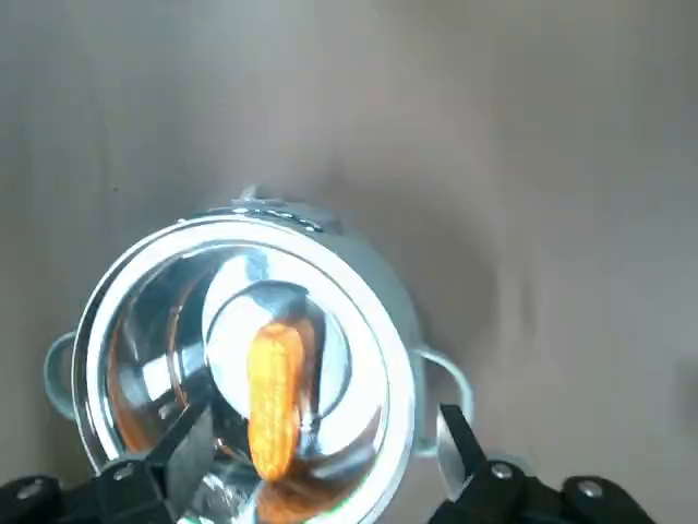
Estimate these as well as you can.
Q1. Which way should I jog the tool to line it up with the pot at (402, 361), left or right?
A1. Right

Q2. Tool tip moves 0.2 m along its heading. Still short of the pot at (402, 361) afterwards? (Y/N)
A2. N

